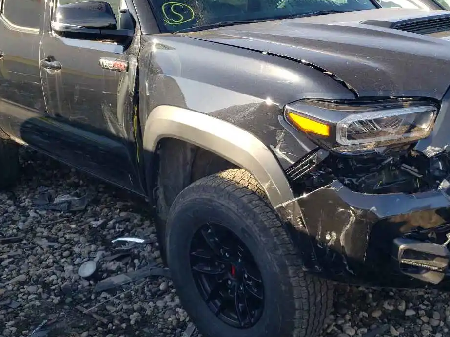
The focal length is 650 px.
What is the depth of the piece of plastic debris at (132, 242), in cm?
429.3
